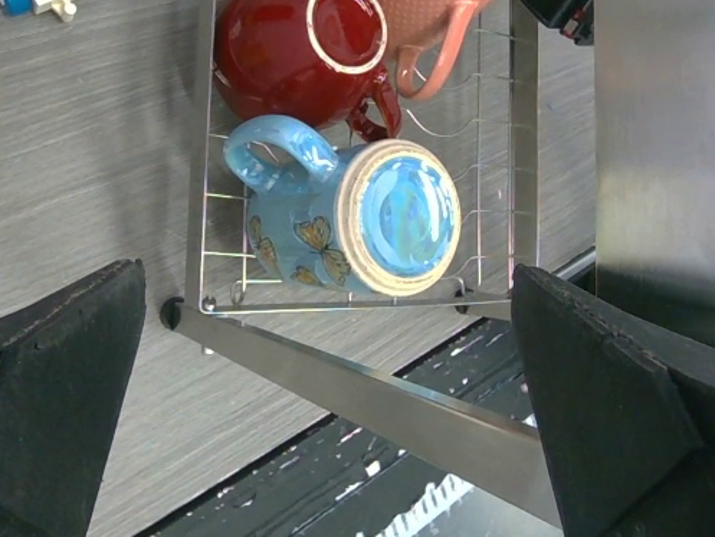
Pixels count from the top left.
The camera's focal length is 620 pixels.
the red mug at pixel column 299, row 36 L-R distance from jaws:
left: 0.02m
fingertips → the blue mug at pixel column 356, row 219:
0.17m
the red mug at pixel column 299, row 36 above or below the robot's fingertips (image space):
above
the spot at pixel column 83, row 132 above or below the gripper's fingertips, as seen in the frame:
above
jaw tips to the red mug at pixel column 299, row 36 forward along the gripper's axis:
0.21m
